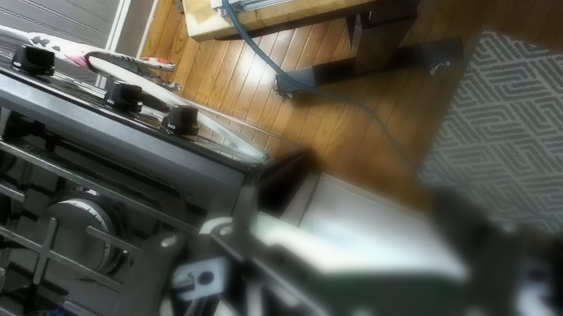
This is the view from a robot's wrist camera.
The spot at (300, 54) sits 49.1 inches from the camera.
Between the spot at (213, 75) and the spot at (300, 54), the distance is 14.3 inches.
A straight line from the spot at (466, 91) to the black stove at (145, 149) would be 45.7 inches long.
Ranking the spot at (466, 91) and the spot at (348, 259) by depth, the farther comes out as the spot at (466, 91).
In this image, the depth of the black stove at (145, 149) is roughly 13.9 inches.
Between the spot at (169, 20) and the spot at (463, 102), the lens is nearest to the spot at (463, 102).
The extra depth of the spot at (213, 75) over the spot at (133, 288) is 48.7 inches.
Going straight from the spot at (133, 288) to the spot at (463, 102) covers 51.1 inches.
